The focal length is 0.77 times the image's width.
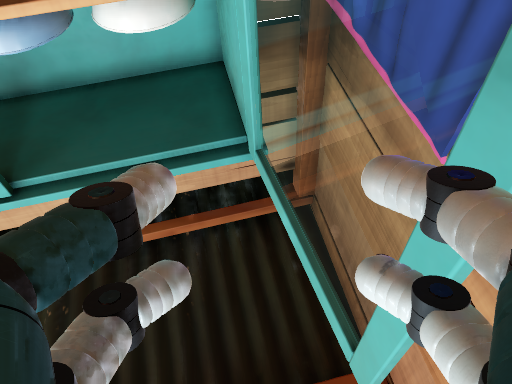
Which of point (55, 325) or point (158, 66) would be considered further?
point (55, 325)

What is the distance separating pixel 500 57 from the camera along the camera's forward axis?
0.522 ft

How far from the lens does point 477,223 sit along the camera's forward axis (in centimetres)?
8.7

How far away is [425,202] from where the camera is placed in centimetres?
10.6

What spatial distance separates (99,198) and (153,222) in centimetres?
135.7

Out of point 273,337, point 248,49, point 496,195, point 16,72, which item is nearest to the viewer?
point 496,195

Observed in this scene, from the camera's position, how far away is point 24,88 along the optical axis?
859 millimetres

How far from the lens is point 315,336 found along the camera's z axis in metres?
1.136

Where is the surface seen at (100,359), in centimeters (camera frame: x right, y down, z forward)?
(-4.1, 4.4, 10.6)

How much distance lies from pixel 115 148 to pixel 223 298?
2.107 ft

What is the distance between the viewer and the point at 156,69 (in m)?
0.896

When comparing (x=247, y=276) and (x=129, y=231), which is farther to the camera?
(x=247, y=276)

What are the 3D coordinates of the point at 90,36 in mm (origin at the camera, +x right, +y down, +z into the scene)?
(-333, -313, 806)

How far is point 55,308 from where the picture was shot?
1233 mm

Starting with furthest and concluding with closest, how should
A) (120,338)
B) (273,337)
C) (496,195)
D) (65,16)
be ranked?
1. (273,337)
2. (65,16)
3. (120,338)
4. (496,195)

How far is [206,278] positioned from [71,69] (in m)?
0.722

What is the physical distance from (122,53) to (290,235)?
0.544 metres

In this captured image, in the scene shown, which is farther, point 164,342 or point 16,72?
point 164,342

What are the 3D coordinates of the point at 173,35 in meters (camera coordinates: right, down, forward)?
(-0.174, -0.330, 0.844)

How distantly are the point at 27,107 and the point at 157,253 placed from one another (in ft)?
2.124

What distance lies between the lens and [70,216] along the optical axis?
0.304 feet

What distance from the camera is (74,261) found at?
0.088 meters

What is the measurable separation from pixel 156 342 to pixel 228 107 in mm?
731
